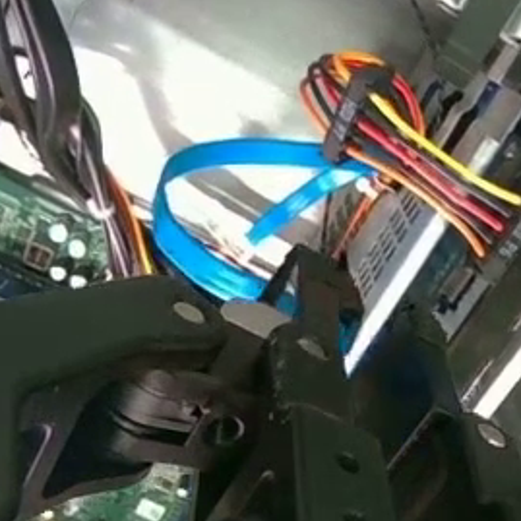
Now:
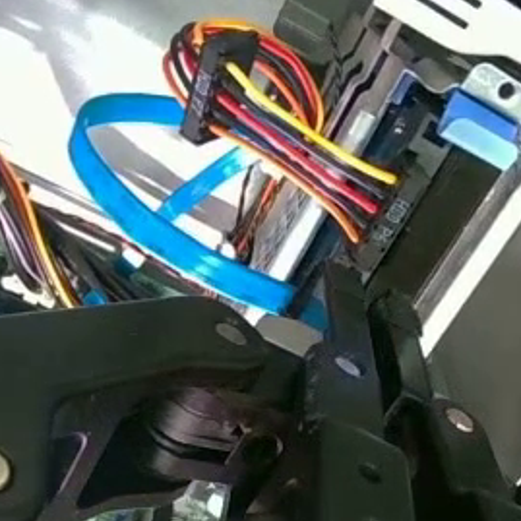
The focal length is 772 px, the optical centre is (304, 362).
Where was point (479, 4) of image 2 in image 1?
out of view
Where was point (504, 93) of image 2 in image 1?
out of view
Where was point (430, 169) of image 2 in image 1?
out of view
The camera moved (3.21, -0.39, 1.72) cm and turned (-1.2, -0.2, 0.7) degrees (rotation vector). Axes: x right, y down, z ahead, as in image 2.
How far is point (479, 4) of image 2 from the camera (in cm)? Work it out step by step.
Match in image 1: out of view, so can't triangulate
Depth ≈ 13.9 cm
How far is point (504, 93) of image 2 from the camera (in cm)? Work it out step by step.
Match in image 1: out of view, so can't triangulate
Depth ≈ 15.8 cm
